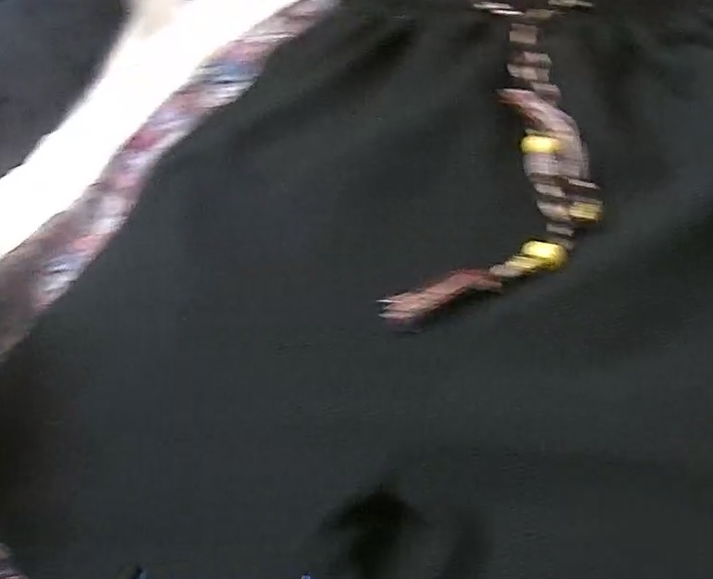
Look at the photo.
In this photo, of the surface at (168, 35) and the surface at (572, 250), the one closer to the camera is the surface at (572, 250).
Between the surface at (645, 259) and the surface at (318, 258), the object deeper in the scene is the surface at (318, 258).
In this image, the depth of the surface at (506, 220) is roughly 318mm.
The distance between the lens and the surface at (122, 164) is 477mm.
